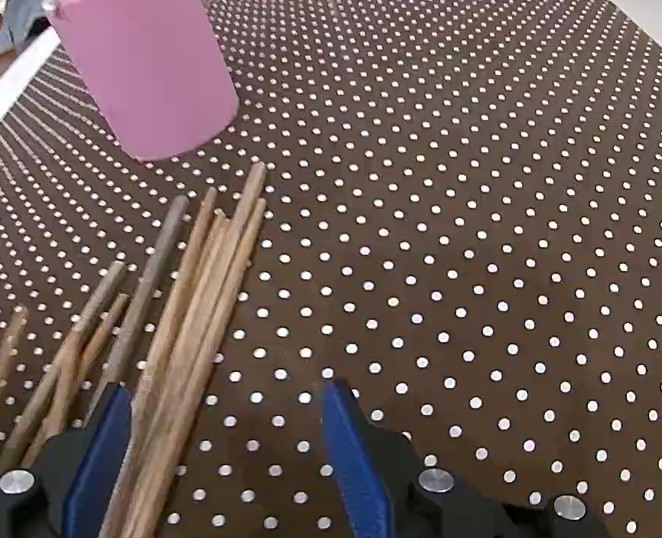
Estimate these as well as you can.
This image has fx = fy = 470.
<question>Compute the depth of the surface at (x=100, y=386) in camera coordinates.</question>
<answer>It's about 17.4 cm away.</answer>
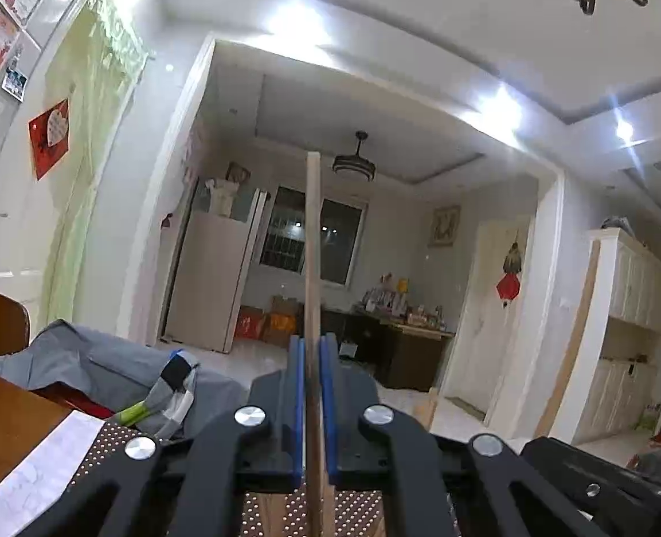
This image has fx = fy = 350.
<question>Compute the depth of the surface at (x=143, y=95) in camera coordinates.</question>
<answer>It's about 176.3 cm away.</answer>
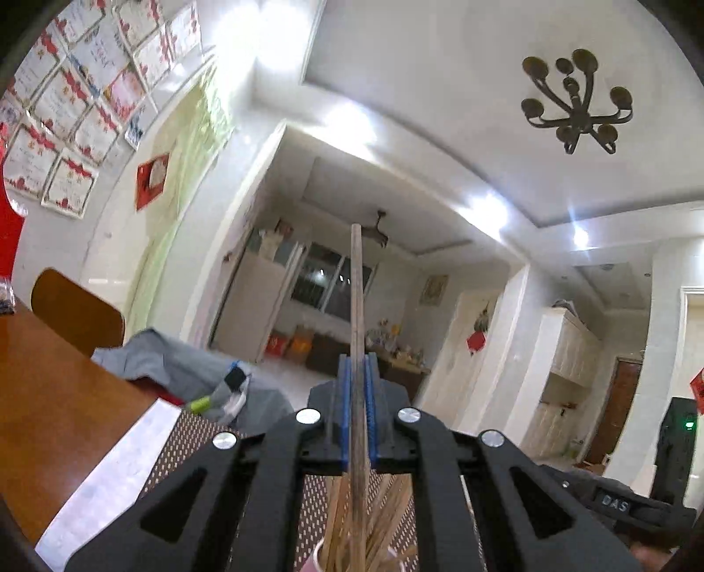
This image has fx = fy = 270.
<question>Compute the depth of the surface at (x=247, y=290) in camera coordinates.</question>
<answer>It's about 326.4 cm away.</answer>
